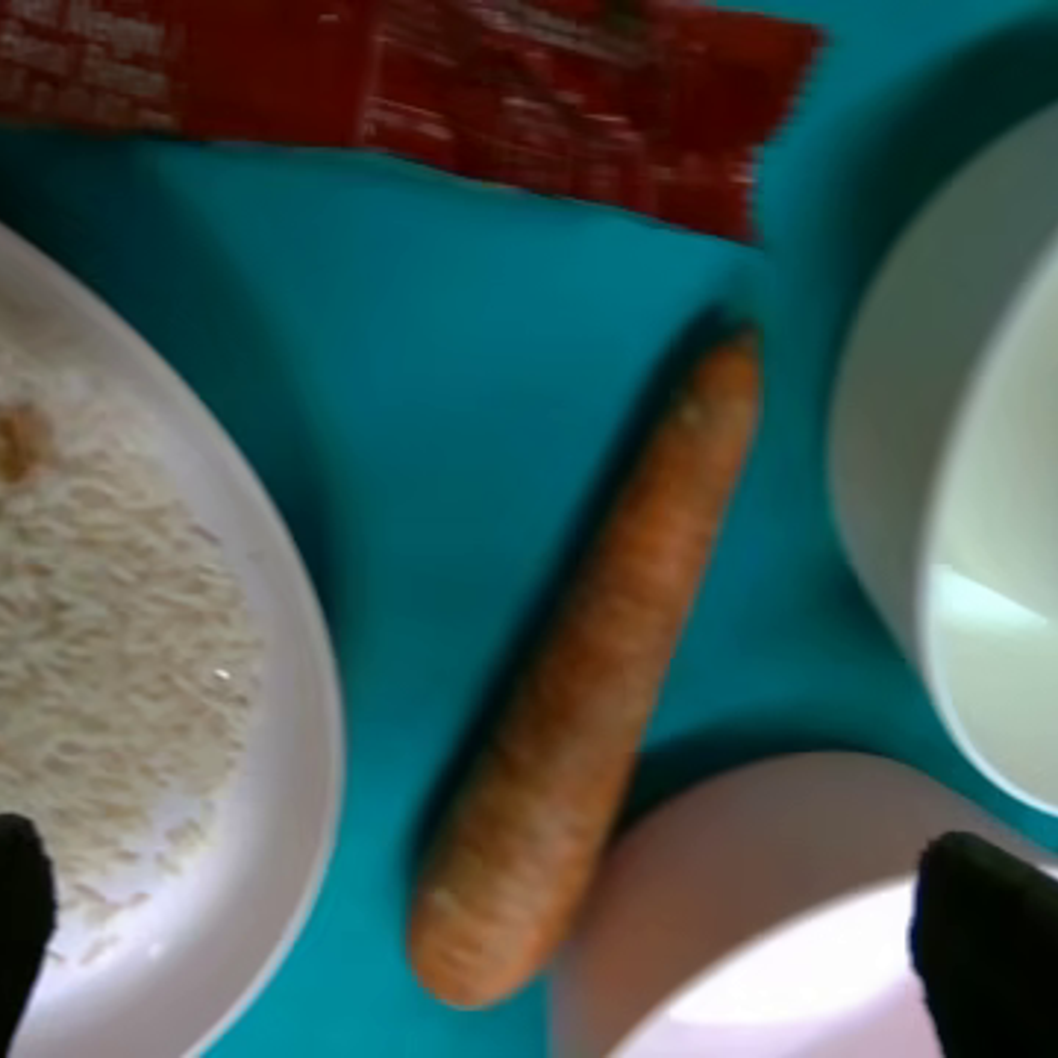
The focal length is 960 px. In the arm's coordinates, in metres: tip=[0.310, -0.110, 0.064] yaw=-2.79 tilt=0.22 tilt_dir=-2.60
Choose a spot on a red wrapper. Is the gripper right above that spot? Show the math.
Red wrapper: at (609, 101)
Spot straight below the gripper: (390, 570)
Gap right in the image ≈ 0.021 m
Gap up in the image ≈ 0.070 m
Image right, in the arm's axes = (cos(yaw), sin(yaw)) = (cos(-2.79), sin(-2.79)) = (-0.939, -0.344)
Image up, in the arm's axes = (-sin(yaw), cos(yaw)) = (0.344, -0.939)
Move = gap right × image right + gap up × image up = 0.021 × (-0.939, -0.344) + 0.070 × (0.344, -0.939) = (0.004, -0.073) m
New position = tip + move = (0.310, -0.110) + (0.004, -0.073) = (0.314, -0.183) m
Length of the move = √(0.004² + (-0.073)²) = 0.073 m
Lined up (within 0.02 m)? 0.073 ≥ 0.02, so no
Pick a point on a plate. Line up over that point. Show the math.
Plate: at (166, 988)
Spot straight below the gripper: (390, 570)
Gap right in the image ≈ -0.044 m
Gap up in the image ≈ -0.074 m
Image right, in the arm's axes = (cos(yaw), sin(yaw)) = (cos(-2.79), sin(-2.79)) = (-0.939, -0.344)
Image up, in the arm's axes = (-sin(yaw), cos(yaw)) = (0.344, -0.939)
Move = gap right × image right + gap up × image up = -0.044 × (-0.939, -0.344) + (-0.074) × (0.344, -0.939) = (0.016, 0.085) m
New position = tip + move = (0.310, -0.110) + (0.016, 0.085) = (0.326, -0.025) m
Length of the move = √(0.016² + 0.085²) = 0.086 m
Lined up before moving (within 0.02 m)? 0.086 ≥ 0.02, so no
